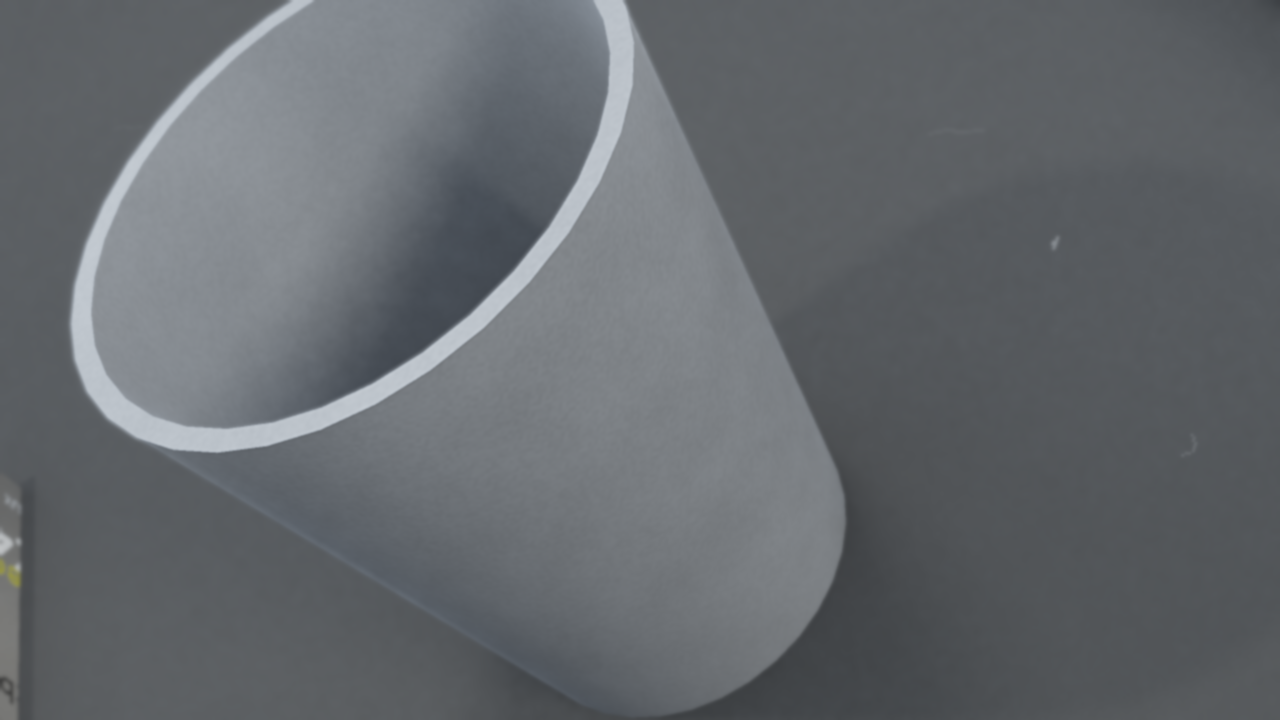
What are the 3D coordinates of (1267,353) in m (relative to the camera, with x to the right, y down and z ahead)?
(0.087, -0.001, 0.258)

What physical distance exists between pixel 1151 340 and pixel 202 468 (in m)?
0.138

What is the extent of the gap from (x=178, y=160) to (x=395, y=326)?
43 millimetres

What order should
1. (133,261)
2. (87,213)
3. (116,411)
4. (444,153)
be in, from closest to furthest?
(116,411) < (133,261) < (444,153) < (87,213)

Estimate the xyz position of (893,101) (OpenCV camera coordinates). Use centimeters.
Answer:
(4.4, -4.5, 32.2)

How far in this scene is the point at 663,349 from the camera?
0.711 ft

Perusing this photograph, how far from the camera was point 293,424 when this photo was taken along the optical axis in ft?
0.651

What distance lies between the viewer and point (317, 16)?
0.249m

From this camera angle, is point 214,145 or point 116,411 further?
point 214,145

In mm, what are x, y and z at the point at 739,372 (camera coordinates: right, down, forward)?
(13, 2, 234)

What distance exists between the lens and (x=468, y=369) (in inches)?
7.73

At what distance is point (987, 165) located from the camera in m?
0.303

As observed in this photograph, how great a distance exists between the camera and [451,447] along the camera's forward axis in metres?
0.204

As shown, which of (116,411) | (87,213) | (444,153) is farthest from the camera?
(87,213)

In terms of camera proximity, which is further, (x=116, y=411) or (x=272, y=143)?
(x=272, y=143)

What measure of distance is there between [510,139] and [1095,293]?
9.1 centimetres

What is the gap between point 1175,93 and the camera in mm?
293

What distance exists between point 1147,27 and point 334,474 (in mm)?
168

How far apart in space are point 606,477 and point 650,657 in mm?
43

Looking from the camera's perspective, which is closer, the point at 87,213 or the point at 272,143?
the point at 272,143

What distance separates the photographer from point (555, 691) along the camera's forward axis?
0.924 feet

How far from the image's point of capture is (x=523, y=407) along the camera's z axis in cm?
20.4

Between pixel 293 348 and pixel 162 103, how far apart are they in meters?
0.196
